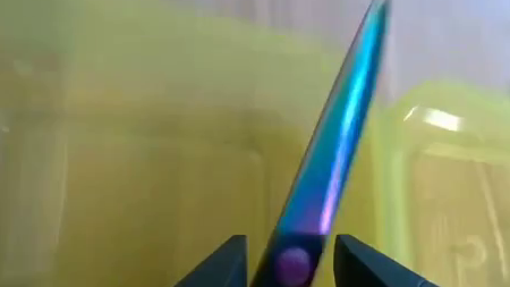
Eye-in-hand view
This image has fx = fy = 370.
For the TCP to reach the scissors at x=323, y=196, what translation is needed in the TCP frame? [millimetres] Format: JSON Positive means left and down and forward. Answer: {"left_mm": -8, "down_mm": -17, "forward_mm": 0}
